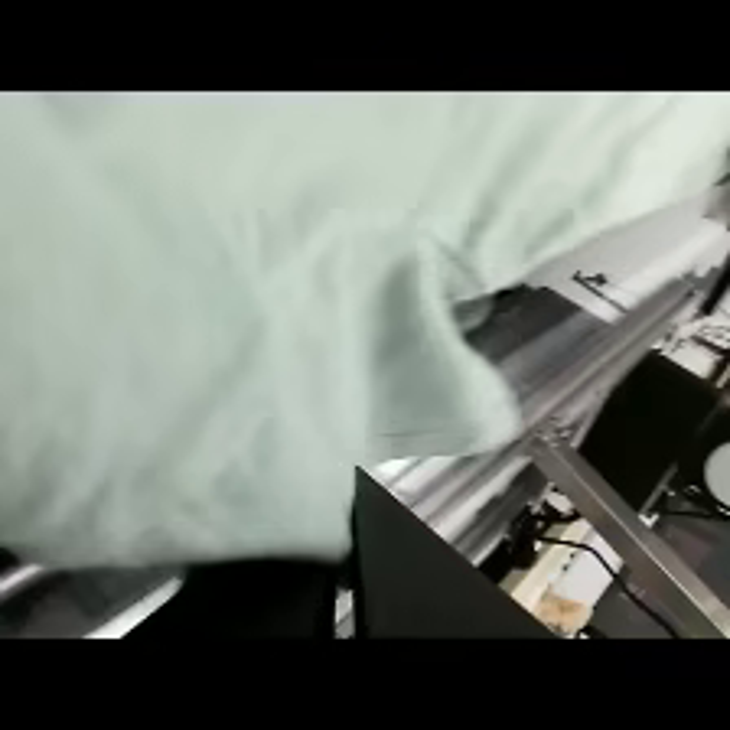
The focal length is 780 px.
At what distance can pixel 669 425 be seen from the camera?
59.1 cm

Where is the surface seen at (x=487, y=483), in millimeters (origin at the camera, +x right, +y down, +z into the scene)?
(86, 63, 458)

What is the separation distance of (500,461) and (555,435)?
48 millimetres

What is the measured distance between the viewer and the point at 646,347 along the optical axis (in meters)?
0.621

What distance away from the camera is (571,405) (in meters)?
0.527

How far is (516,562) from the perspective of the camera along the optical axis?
2.273 ft

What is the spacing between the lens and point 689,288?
0.721 metres

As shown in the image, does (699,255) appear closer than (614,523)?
No

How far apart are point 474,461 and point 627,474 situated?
21.2 centimetres

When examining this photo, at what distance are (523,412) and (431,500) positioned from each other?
9.6 cm

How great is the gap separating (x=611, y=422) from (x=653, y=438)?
3.3 cm

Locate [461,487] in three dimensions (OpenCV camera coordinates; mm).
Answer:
(69, 63, 446)

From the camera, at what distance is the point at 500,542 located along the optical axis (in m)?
0.623

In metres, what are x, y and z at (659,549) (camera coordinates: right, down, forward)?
(0.179, 0.097, 0.437)

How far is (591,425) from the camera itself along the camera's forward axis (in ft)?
1.997

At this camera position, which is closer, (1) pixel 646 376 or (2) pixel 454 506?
(2) pixel 454 506

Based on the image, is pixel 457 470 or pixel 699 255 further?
pixel 699 255

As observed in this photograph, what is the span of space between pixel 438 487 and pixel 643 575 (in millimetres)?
122

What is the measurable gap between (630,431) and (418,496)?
261mm

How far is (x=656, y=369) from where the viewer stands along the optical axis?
2.012 feet

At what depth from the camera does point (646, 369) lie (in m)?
0.613
